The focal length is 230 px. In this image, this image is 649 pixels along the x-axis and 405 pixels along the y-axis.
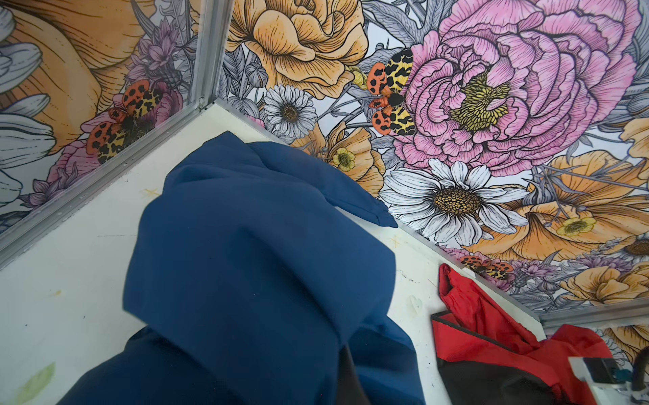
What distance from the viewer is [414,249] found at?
0.59 m

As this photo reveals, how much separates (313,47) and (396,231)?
1.449ft

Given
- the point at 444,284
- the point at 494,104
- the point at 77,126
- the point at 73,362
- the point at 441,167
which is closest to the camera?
the point at 73,362

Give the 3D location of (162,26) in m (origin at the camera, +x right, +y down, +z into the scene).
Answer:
(-0.234, -0.240, 0.344)

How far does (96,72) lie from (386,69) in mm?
438

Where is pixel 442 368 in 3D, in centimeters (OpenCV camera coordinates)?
(24.4, 31.4, 44.2)

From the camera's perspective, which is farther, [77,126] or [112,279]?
[77,126]

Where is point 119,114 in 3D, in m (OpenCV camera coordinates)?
(-0.311, -0.119, 0.357)

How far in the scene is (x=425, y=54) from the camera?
1.296ft

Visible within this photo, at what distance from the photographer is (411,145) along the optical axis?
0.51 meters

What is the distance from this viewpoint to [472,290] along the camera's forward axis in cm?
58.6

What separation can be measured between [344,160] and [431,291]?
363 millimetres

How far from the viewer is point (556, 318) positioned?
72.5 cm

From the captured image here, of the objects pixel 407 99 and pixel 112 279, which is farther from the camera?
pixel 407 99

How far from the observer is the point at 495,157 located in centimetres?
47.3

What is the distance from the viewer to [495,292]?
26.27 inches

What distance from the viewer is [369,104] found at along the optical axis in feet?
1.55

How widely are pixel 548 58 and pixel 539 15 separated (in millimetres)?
65

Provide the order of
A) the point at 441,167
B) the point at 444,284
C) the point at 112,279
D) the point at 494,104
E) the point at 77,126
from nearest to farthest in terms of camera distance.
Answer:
the point at 112,279
the point at 77,126
the point at 494,104
the point at 441,167
the point at 444,284

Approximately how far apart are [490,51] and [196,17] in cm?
50.1

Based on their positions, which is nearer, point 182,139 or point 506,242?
point 182,139

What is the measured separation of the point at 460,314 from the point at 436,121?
0.41 metres

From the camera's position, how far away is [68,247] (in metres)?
0.27
